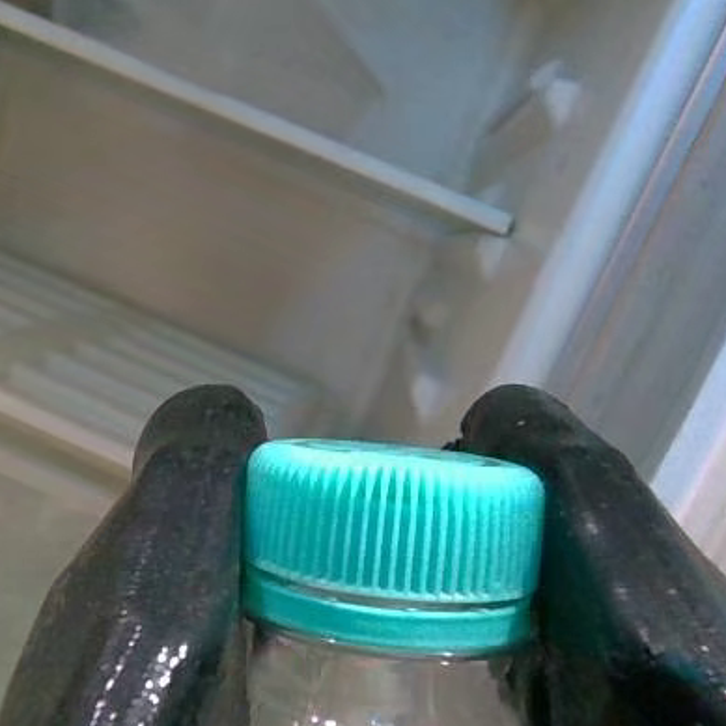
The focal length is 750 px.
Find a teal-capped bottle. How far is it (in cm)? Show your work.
Position in the image: (389, 555)
Endpoints: (256, 632), (530, 632)
Size in pixels = 530 − 256 = 274 px
Real size ≈ 2.6 cm
Distance from the camera = focal length × real size ÷ size in pixels = 750 × 2.6 ÷ 274 = 7.1 cm
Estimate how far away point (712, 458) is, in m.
0.14
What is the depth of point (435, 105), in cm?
55.6
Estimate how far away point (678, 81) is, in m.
0.20
